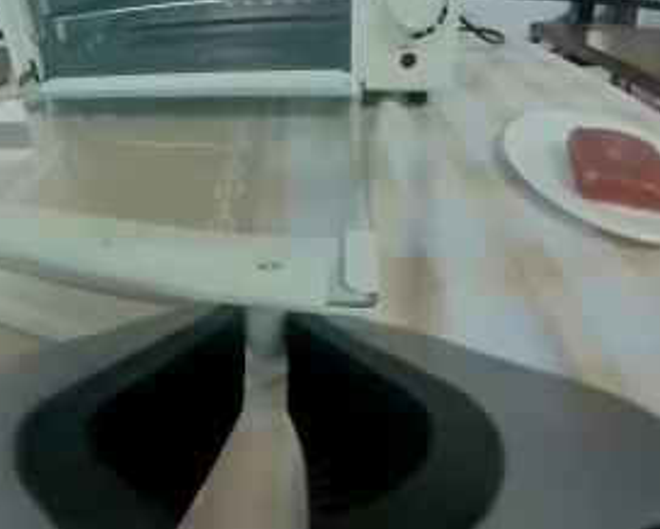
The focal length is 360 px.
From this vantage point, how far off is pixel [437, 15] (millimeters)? 217 millimeters.
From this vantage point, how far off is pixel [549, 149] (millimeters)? 239 millimeters.
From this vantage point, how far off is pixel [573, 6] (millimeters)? 726 millimeters.
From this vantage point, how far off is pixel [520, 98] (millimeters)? 307 millimeters.
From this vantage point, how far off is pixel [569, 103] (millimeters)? 302 millimeters.
